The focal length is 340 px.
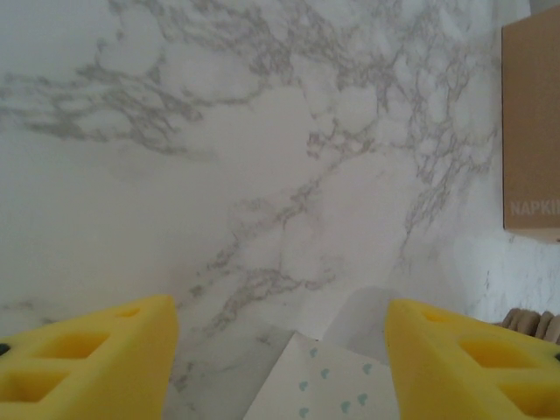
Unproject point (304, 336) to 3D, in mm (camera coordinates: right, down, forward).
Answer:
(11, 53, 141)

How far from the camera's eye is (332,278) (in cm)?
16.0

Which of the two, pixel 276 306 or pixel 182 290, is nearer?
pixel 182 290

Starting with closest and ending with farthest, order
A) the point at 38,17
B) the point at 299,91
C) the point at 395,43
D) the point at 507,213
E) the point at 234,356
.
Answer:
the point at 38,17, the point at 234,356, the point at 299,91, the point at 395,43, the point at 507,213

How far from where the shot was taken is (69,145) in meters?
0.093

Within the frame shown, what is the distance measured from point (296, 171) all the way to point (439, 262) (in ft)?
0.461

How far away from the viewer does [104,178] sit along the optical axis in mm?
99

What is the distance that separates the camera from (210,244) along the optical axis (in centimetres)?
12.0

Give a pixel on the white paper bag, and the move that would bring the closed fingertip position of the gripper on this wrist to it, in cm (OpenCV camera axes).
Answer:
[324,385], offset (1.5, 3.2, 2.4)

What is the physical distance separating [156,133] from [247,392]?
98 millimetres

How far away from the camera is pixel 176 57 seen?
0.115 m

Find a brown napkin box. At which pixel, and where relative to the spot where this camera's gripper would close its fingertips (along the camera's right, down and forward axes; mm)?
(531, 122), offset (229, -108, 213)

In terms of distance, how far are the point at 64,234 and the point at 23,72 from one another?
4.3 cm

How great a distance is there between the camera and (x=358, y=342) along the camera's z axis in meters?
0.170

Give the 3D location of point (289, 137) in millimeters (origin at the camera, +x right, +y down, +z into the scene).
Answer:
(4, -30, 146)

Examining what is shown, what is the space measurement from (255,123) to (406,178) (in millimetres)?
113

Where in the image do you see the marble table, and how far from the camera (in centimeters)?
(175, 175), 11.3 centimeters

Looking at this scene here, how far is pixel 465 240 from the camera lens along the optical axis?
10.16 inches

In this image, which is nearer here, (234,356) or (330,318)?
(234,356)

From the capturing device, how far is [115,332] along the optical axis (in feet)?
0.232
